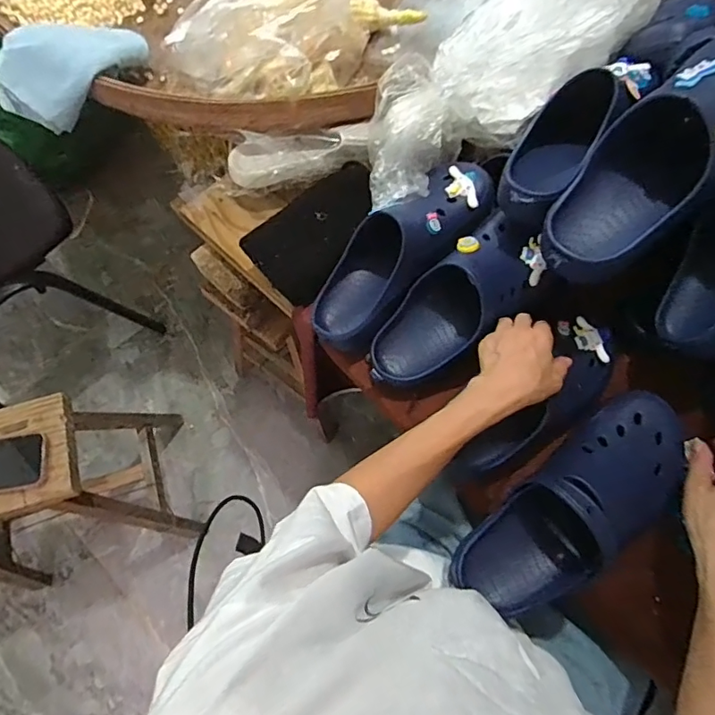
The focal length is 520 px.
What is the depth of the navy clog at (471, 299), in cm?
60.2
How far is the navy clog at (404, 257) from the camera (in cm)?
61.9
